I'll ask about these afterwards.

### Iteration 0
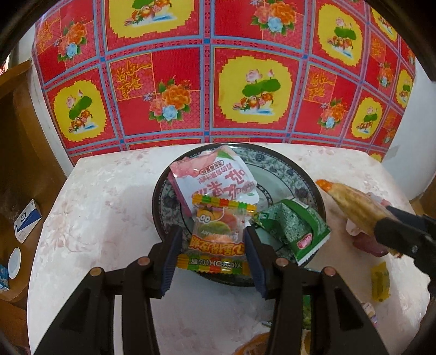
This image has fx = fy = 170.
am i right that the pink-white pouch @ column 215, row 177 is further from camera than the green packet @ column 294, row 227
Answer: yes
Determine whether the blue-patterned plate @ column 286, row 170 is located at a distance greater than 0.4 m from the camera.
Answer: no

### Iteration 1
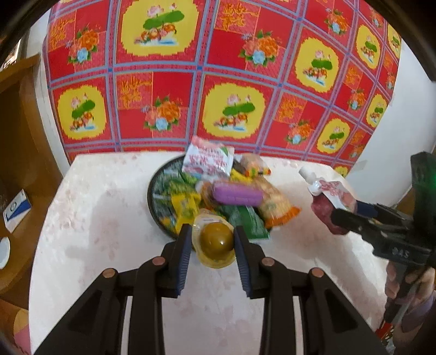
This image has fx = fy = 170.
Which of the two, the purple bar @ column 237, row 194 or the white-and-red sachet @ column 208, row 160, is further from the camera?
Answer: the white-and-red sachet
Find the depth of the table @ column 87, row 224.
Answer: approximately 0.169 m
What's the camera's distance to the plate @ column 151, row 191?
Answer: approximately 0.205 m

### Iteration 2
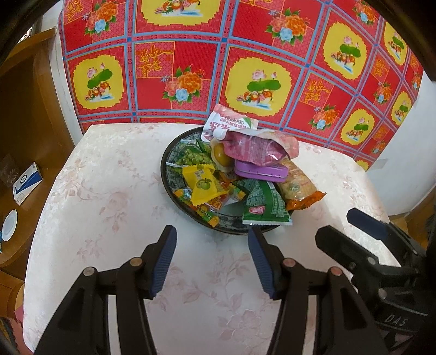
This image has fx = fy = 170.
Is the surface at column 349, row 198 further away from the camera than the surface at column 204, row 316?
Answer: yes
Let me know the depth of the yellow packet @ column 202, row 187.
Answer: approximately 0.141 m
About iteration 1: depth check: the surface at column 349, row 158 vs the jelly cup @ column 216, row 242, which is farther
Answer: the surface at column 349, row 158
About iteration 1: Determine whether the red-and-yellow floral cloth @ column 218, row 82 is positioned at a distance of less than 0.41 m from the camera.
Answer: yes
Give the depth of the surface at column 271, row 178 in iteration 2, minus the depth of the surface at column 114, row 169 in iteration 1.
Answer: -0.085 m
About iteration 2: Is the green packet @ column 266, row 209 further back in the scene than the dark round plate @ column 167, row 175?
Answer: no
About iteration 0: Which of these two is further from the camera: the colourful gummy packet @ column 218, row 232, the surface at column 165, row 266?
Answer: the colourful gummy packet @ column 218, row 232
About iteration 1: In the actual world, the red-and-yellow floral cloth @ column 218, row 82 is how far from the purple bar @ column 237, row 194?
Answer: approximately 0.190 m
